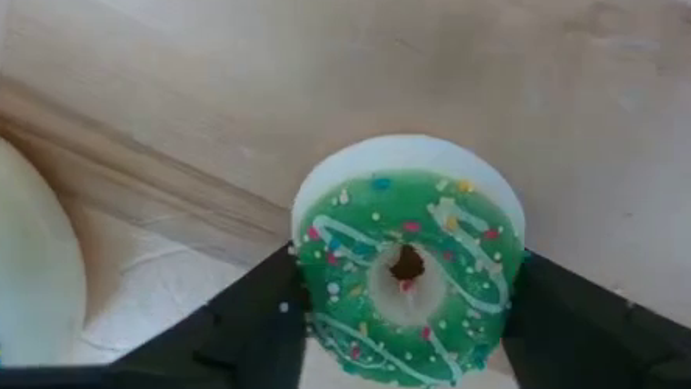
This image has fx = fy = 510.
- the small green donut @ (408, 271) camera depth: 9 centimetres
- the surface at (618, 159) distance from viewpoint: 9 centimetres
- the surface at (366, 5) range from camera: 8 centimetres
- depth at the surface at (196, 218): 11 centimetres
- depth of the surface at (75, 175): 10 centimetres
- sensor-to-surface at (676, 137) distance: 9 centimetres
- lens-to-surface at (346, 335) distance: 9 centimetres
